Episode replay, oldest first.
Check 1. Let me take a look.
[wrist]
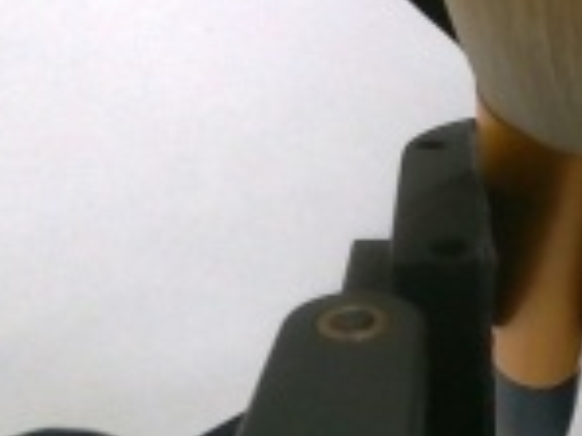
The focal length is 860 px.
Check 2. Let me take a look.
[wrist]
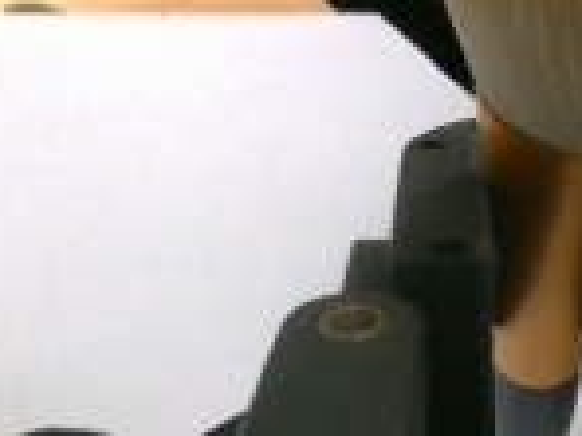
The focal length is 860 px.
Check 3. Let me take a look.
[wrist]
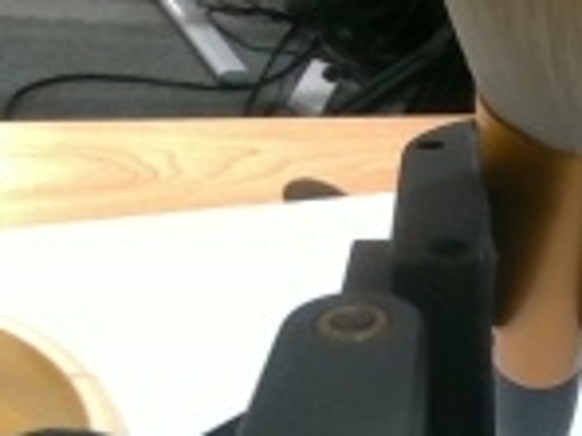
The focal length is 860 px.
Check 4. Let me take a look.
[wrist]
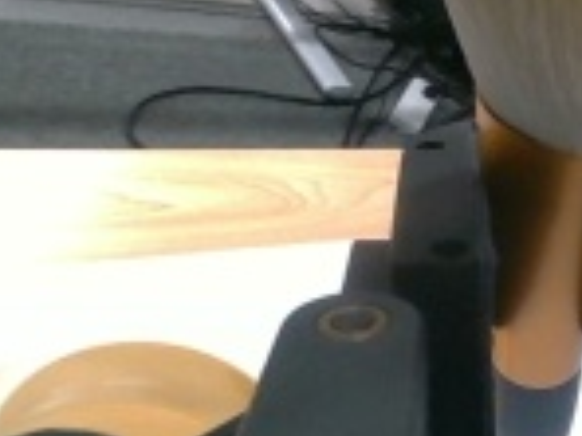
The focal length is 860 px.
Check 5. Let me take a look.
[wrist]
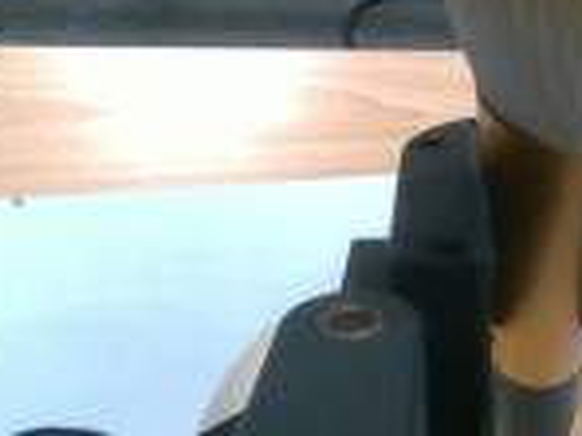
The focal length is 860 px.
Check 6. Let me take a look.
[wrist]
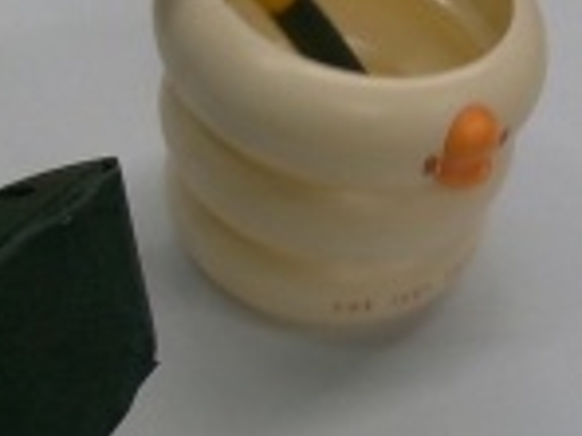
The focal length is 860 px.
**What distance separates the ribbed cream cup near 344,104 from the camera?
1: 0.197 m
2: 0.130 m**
1

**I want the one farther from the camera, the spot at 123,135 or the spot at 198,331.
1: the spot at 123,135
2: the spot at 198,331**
1

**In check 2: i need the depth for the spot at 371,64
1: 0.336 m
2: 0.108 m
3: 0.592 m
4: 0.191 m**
3

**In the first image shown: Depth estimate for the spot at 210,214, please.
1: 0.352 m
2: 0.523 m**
1

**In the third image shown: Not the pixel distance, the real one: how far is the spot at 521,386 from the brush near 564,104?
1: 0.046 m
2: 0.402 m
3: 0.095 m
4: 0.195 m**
1

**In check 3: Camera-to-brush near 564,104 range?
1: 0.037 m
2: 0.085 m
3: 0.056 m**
2

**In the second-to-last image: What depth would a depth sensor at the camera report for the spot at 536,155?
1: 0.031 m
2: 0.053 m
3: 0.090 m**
3

